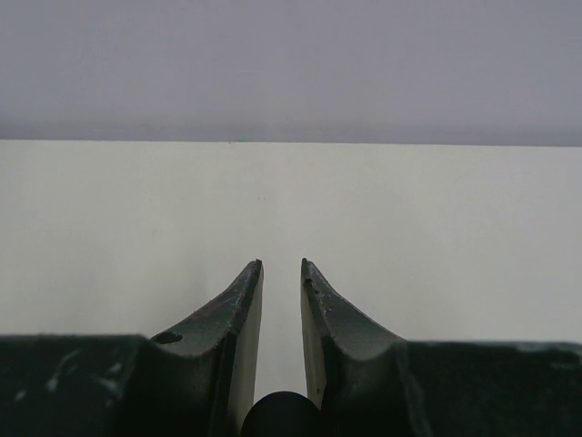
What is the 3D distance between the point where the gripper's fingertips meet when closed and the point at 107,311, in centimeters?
16.4

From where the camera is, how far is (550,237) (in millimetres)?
355

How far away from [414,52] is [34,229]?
1.147 ft

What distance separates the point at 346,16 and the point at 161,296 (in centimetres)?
25.9

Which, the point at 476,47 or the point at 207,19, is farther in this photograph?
the point at 476,47

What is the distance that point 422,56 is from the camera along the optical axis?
12.64 inches

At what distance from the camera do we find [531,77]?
14.00 inches

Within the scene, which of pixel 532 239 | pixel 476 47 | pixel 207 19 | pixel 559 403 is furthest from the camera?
pixel 532 239

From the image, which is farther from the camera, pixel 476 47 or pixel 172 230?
pixel 476 47

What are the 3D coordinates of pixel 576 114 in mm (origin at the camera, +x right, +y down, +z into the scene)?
(330, -124, 408)

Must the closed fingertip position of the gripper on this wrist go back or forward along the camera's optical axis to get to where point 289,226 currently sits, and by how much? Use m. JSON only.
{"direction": "forward", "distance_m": 0.163}

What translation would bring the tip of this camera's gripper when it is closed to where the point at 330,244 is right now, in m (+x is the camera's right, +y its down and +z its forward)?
(0.038, 0.000, 0.159)

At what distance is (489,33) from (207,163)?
278mm

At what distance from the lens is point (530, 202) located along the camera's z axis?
378 millimetres

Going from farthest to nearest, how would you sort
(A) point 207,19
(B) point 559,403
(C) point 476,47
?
(C) point 476,47, (A) point 207,19, (B) point 559,403

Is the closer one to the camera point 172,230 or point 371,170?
point 172,230

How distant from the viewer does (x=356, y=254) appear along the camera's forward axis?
12.06 inches

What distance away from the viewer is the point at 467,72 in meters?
0.341

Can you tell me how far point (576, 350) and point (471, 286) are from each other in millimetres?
304

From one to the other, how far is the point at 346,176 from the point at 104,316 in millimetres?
243

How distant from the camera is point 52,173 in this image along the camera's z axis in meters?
0.304

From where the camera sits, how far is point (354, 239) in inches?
12.39

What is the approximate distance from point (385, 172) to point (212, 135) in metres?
0.181

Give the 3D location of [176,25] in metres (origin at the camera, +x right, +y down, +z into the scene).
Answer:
(-0.087, -0.150, 0.271)

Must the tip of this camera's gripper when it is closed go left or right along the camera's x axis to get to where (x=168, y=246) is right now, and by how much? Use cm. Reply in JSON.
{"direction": "left", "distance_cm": 9.4}

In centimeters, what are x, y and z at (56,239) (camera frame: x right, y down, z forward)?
(-18.0, 1.4, 27.1)

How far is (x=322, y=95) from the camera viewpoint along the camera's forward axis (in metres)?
0.342
